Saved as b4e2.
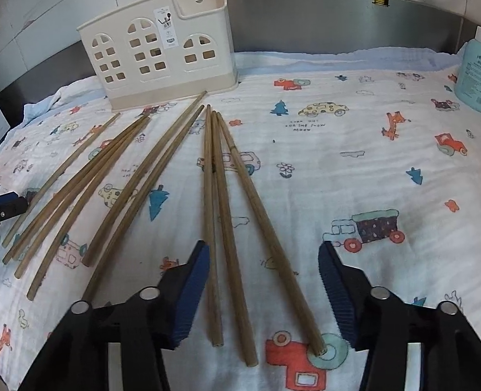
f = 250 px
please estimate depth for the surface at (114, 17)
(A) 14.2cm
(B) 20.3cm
(B) 20.3cm

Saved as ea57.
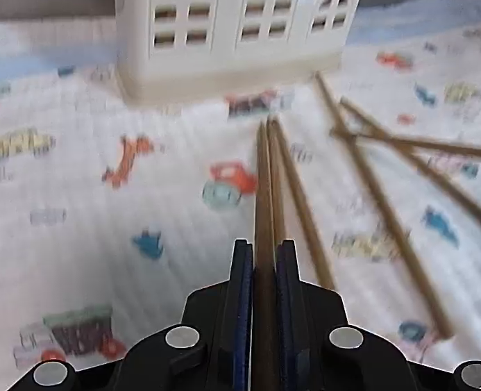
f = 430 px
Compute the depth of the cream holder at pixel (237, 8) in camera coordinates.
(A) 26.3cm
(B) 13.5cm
(A) 26.3cm

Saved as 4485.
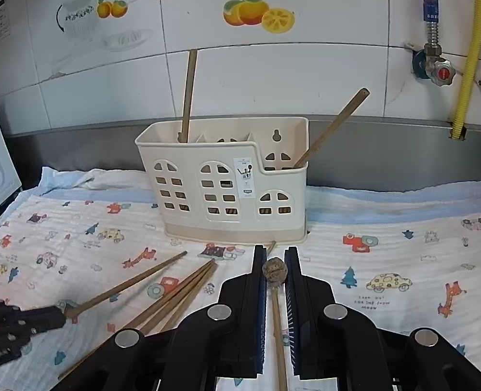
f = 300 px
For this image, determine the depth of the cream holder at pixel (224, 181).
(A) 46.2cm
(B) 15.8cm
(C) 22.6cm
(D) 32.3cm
(D) 32.3cm

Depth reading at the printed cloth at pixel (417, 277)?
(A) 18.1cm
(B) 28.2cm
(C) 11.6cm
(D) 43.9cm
(B) 28.2cm

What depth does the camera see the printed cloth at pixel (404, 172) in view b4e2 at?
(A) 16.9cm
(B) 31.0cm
(A) 16.9cm

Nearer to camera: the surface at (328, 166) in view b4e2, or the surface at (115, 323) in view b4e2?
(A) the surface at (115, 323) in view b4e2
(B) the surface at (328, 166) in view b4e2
(A) the surface at (115, 323) in view b4e2

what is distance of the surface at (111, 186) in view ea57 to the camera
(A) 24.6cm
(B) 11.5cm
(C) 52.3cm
(A) 24.6cm

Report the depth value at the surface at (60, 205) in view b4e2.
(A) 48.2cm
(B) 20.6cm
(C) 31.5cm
(B) 20.6cm

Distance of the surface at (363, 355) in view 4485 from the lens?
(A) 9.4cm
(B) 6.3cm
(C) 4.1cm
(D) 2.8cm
(B) 6.3cm

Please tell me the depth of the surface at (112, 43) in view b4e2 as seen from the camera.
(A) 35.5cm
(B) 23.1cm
(B) 23.1cm

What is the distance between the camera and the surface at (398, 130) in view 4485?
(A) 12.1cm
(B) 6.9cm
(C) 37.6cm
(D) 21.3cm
(C) 37.6cm

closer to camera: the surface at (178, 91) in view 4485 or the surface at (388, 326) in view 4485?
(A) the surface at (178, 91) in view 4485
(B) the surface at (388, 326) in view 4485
(B) the surface at (388, 326) in view 4485

